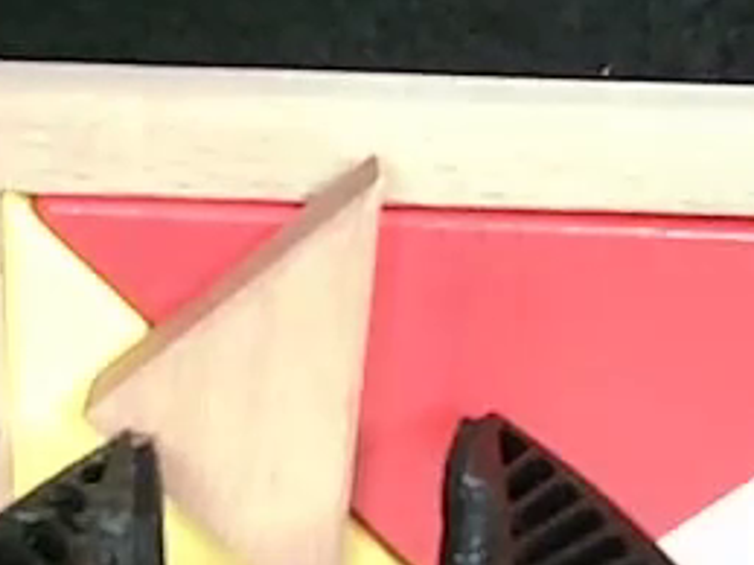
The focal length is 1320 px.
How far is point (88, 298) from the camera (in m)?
0.127
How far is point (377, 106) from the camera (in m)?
0.117
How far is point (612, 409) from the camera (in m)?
0.131
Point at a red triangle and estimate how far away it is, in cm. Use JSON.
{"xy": [720, 336], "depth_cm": 12.7}
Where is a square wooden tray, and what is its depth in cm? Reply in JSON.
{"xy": [513, 117], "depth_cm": 11.8}
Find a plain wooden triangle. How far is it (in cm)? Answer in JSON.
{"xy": [254, 394], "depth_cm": 12.4}
